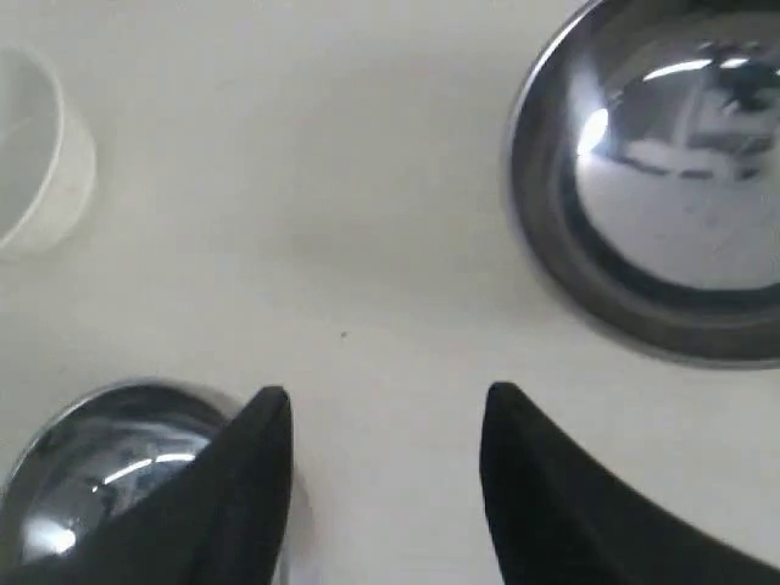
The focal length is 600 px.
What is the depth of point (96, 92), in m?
0.368
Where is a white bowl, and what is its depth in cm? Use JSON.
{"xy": [50, 216], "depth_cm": 32.7}
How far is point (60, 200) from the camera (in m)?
0.329
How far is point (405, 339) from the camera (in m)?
0.270
